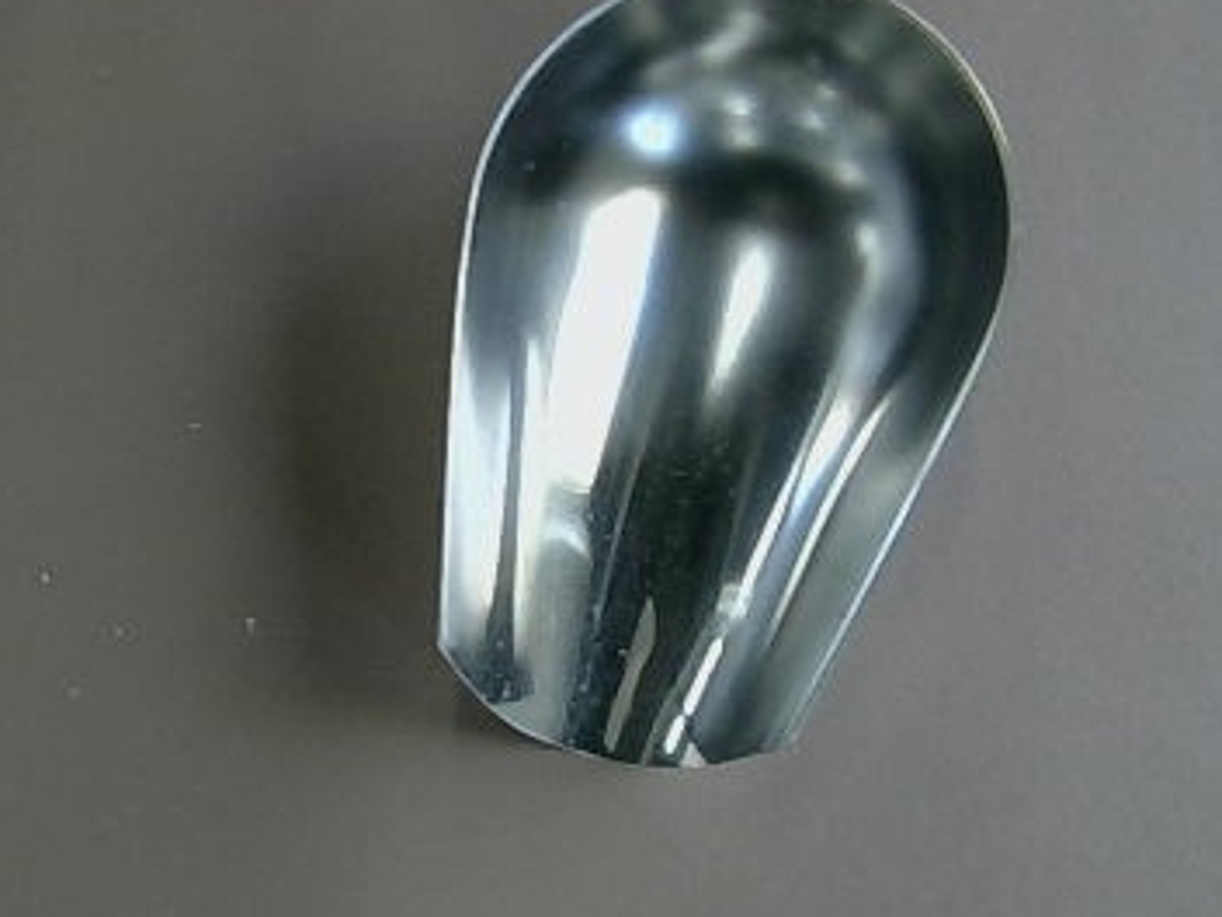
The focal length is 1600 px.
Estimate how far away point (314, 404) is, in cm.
33.0
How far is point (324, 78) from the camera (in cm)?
33.3
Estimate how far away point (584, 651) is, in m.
0.308
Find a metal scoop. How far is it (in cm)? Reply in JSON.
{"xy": [737, 234], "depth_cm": 30.0}
